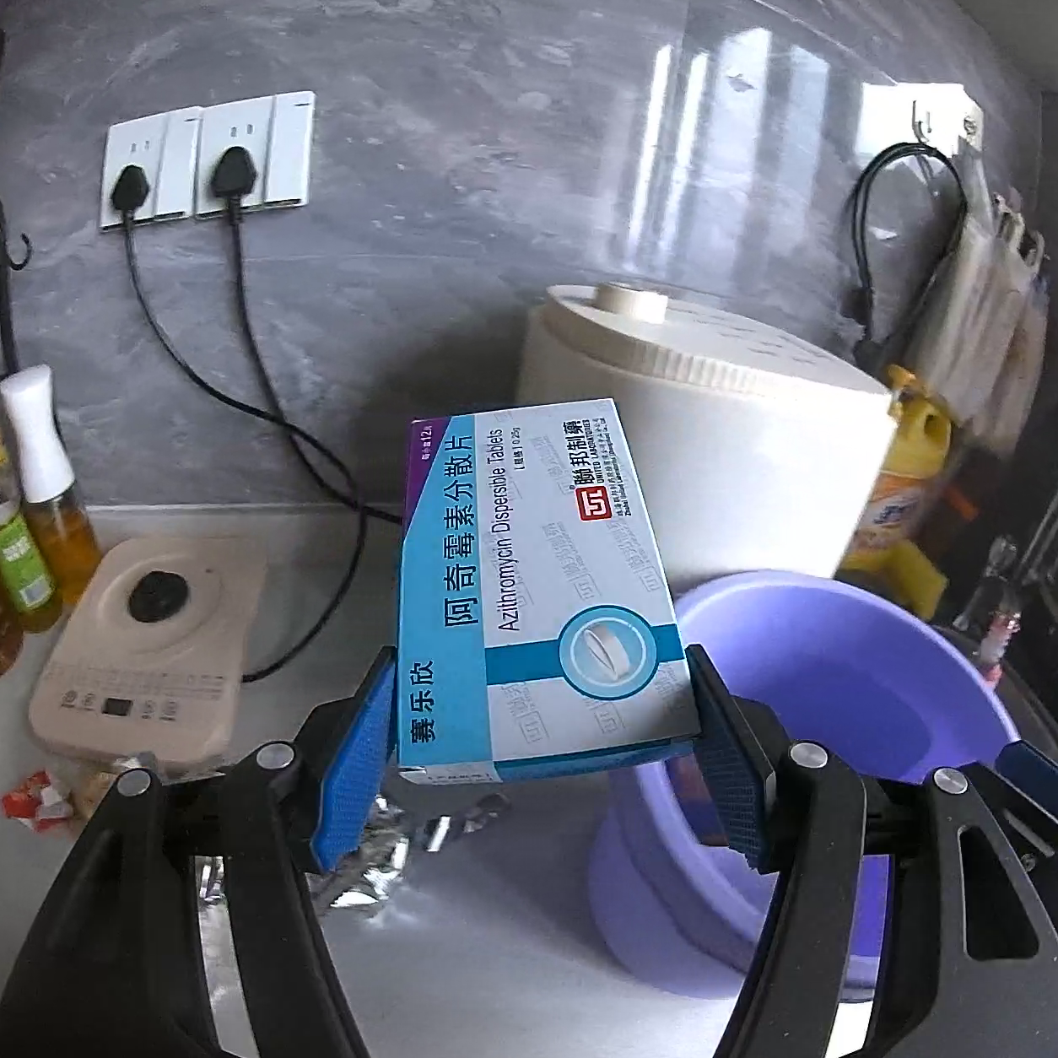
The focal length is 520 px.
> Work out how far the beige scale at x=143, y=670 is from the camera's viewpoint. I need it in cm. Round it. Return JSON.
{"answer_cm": 27}
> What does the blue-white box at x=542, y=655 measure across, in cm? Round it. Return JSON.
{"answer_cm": 6}
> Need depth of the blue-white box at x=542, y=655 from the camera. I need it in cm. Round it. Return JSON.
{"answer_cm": 11}
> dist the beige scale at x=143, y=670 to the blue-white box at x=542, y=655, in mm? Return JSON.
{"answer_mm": 324}
